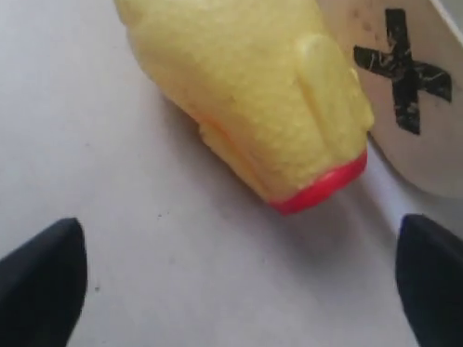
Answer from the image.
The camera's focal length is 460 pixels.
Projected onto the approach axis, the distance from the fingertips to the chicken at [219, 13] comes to 72 mm.
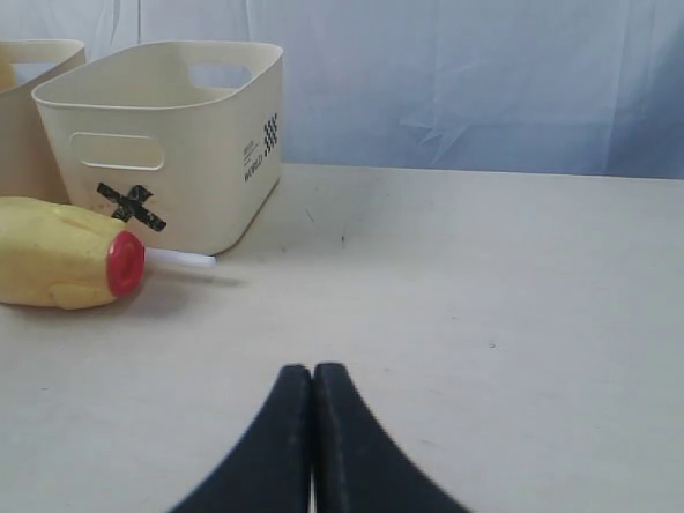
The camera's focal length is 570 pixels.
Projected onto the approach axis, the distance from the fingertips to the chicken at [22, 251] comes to 287 mm.
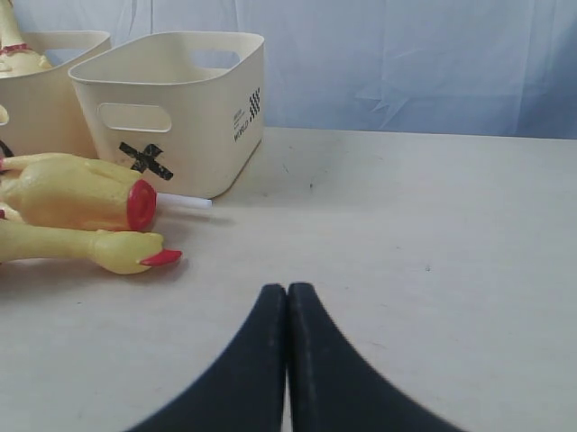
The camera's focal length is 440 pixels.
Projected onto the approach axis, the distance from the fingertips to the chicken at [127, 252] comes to 246 mm.
